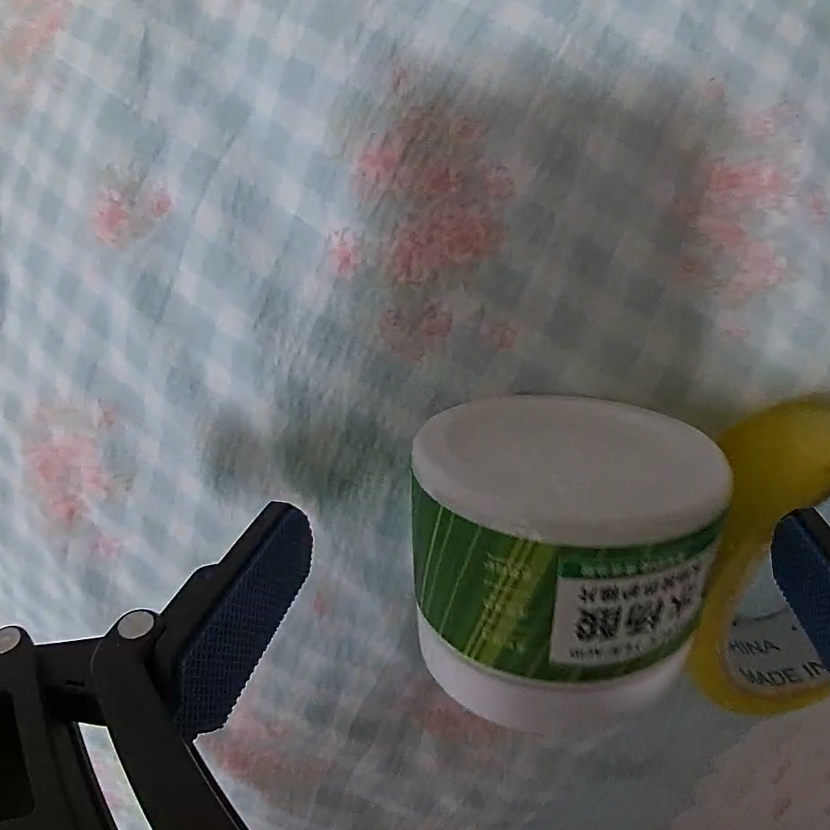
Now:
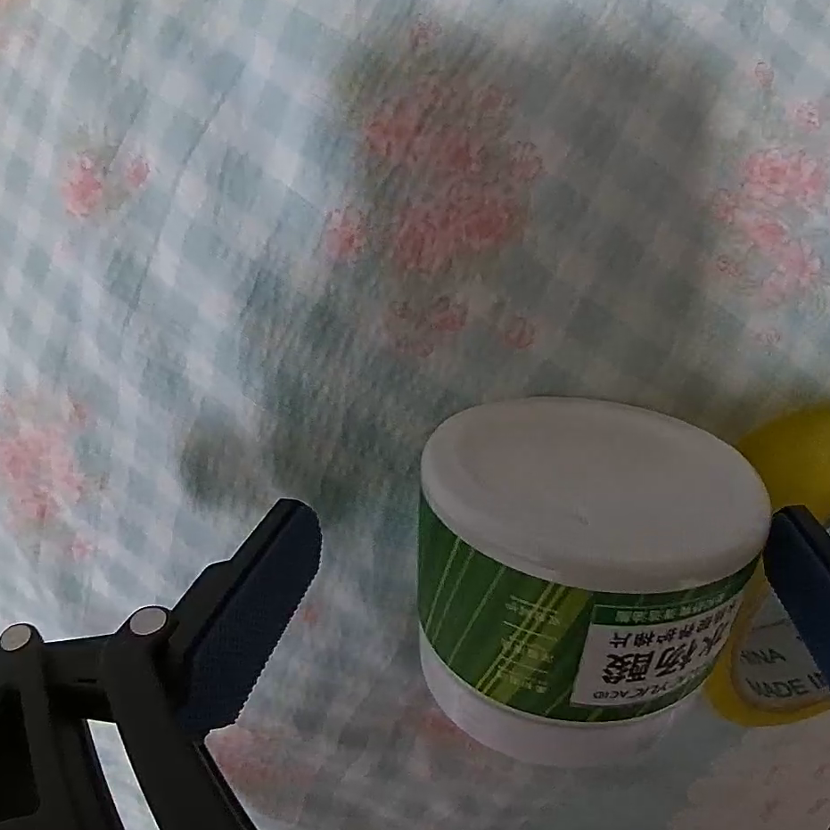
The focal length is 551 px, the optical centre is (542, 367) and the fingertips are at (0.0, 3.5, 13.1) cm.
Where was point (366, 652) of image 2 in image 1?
[372, 641]
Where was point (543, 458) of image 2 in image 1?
[520, 441]
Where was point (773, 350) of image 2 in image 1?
[744, 345]
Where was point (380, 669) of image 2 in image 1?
[385, 657]
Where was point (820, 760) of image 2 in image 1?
out of view
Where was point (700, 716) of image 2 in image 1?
[693, 703]
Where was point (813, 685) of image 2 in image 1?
[807, 673]
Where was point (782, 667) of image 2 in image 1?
[776, 656]
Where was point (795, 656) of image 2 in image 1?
[790, 646]
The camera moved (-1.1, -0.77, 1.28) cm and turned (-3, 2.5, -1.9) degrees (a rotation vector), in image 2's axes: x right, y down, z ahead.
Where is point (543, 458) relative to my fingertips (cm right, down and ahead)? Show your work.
Same point in image 1: (520, 441)
Lens distortion: small
Without the rotation = (520, 441) rotated by (3, -2.5, 1.9) degrees = (494, 411)
Shift in x = 494 - 543 = -49 px
Pixels from centre = 494 - 542 = -48 px
Depth = (focal length * move right - pixels from centre * move ahead) / shift = (551 * (-1.1) - (-48) * 1.28) / (-49) = (-606.1 - (-61.44)) / (-49) = -544.66 / (-49) = 11.1 cm
Right of the camera = (x - centre x) * depth / focal length = (543 - 542) * 11.1 / 551 = 0.0 cm
Down from the camera = (y - centre y) * depth / focal length = (458 - 367) * 11.1 / 551 = 1.8 cm
Offset = (right, down, depth) - fingertips = (0.0, 1.8, 11.1) - (0.0, 3.5, 13.1) = (0.0, -1.7, -2.0) cm
Between the fingers? no
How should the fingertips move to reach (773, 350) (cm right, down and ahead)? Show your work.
Same point in image 1: (744, 345)
Lens distortion: too large to triangulate
Depth by eye ~ 13.6 cm
Right of the camera ~ 6.1 cm
Down from the camera ~ -0.4 cm
Offset = (right, down, depth) - fingertips = (6.1, -0.4, 13.6) - (0.0, 3.5, 13.1) = (6.1, -3.9, 0.5) cm
Between the fingers? no
